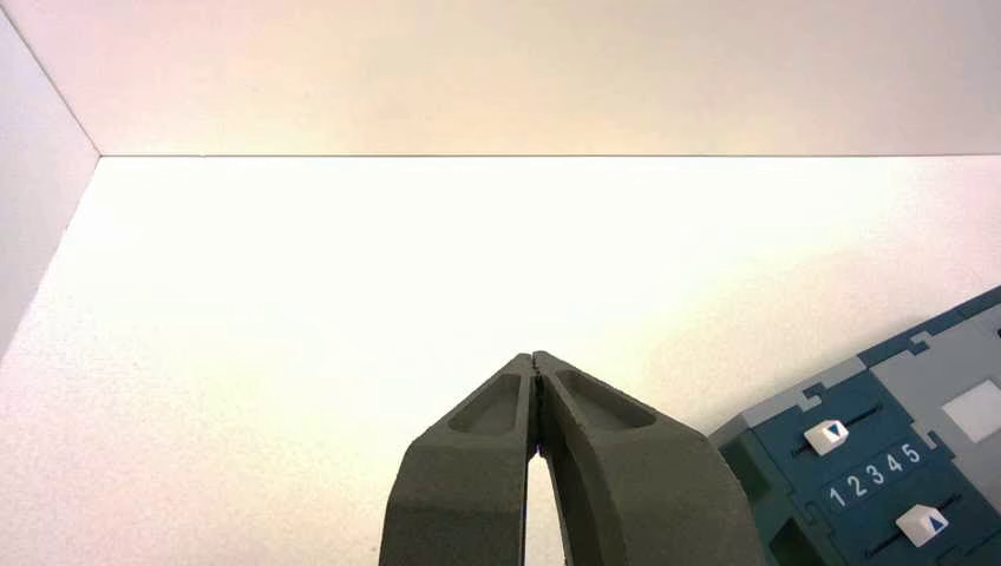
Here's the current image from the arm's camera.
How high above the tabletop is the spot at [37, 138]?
Approx. 5.9 centimetres.
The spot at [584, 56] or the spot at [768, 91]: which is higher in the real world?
The spot at [584, 56].
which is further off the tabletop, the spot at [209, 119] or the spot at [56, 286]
The spot at [209, 119].
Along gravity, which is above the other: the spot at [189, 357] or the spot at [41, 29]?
The spot at [41, 29].
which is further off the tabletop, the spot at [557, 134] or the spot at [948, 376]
The spot at [948, 376].
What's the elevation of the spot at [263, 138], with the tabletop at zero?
Approx. 1.9 centimetres.
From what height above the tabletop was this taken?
Approx. 35.9 centimetres.
